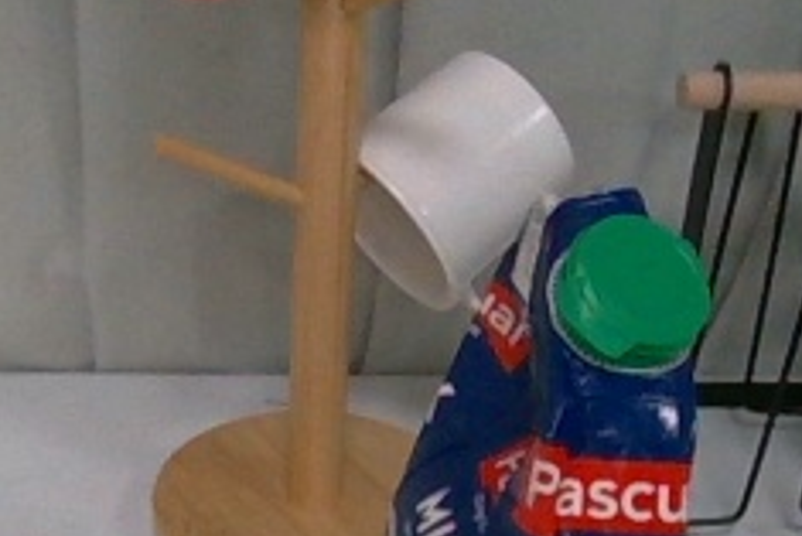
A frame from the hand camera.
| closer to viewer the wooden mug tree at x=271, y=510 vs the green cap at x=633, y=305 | The green cap |
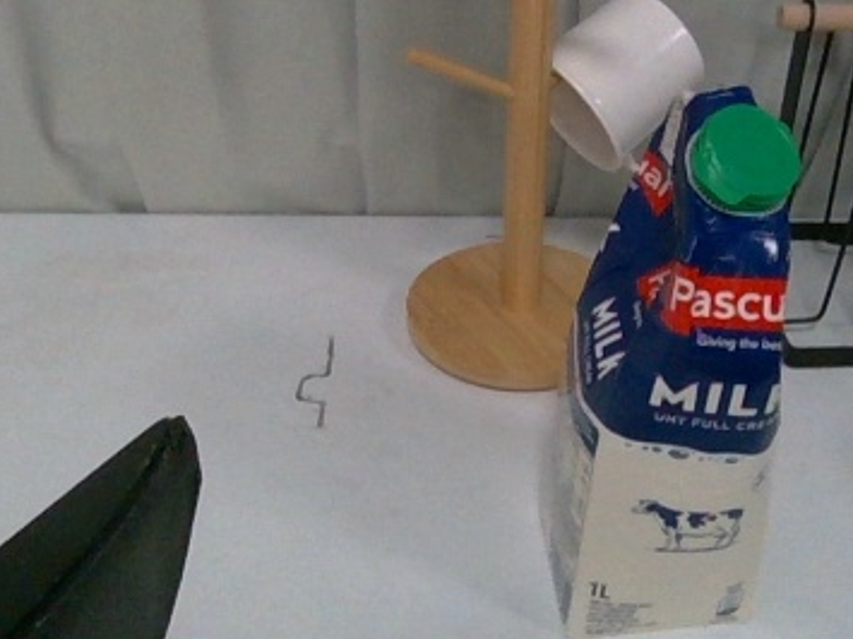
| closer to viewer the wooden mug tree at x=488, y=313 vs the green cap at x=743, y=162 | The green cap |
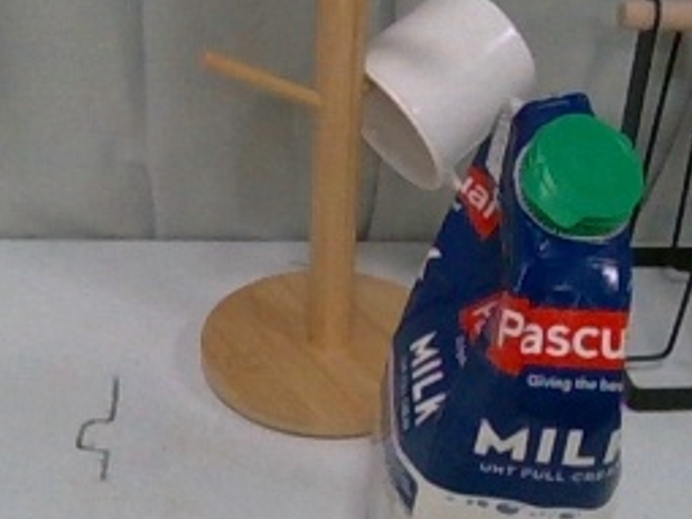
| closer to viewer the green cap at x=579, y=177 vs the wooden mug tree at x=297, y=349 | The green cap |
